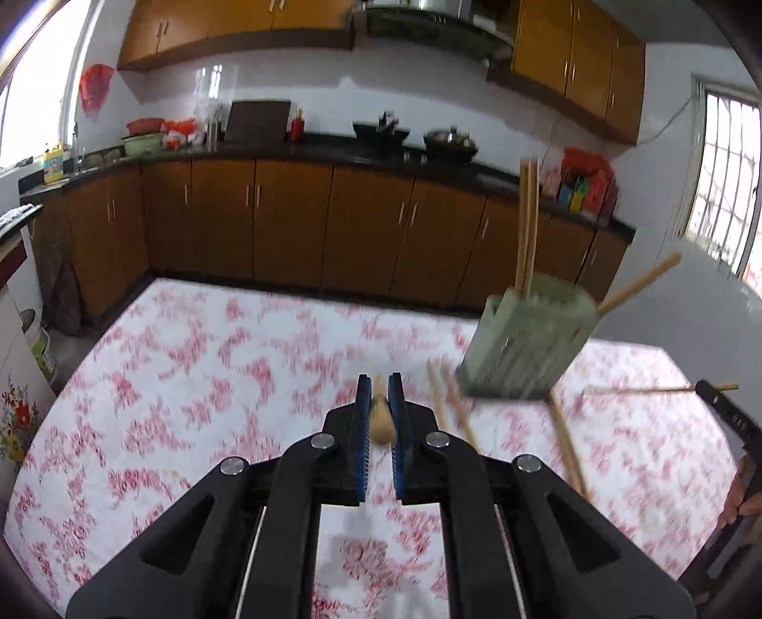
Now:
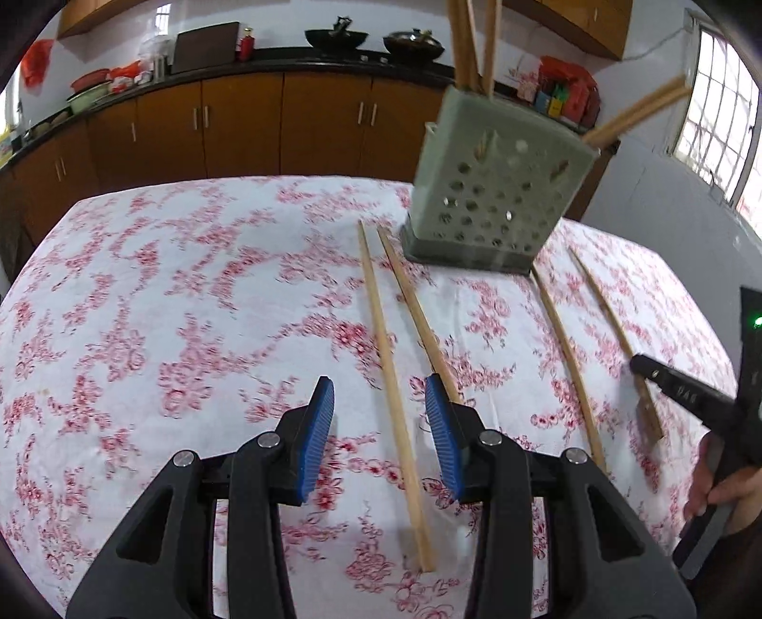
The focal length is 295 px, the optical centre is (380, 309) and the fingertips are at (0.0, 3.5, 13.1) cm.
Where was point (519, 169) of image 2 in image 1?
[547, 339]
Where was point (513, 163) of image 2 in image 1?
[543, 336]
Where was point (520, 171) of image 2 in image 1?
[547, 340]
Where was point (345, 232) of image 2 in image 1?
[418, 371]
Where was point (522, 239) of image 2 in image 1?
[543, 380]
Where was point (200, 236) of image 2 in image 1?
[306, 362]
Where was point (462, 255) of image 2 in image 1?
[501, 393]
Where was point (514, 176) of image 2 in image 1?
[542, 344]
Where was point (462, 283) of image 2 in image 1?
[499, 412]
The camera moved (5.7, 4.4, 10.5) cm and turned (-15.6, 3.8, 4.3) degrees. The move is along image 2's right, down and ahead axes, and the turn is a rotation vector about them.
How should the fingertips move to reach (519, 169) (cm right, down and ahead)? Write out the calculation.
In image 1: (547, 339)
Lens distortion: too large to triangulate
Estimated depth ~ 18.0 cm
Right of the camera ~ 10.2 cm
Down from the camera ~ -10.2 cm
Offset = (right, down, depth) - fingertips = (10.2, -10.2, 18.0) - (0.0, 3.5, 13.1) = (10.2, -13.7, 4.9) cm
If I closed now, would that point be between the fingertips? no
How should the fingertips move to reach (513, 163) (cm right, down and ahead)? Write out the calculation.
In image 1: (543, 336)
Lens distortion: too large to triangulate
Estimated depth ~ 17.6 cm
Right of the camera ~ 9.5 cm
Down from the camera ~ -10.4 cm
Offset = (right, down, depth) - fingertips = (9.5, -10.4, 17.6) - (0.0, 3.5, 13.1) = (9.5, -13.9, 4.5) cm
If I closed now, would that point be between the fingertips? no
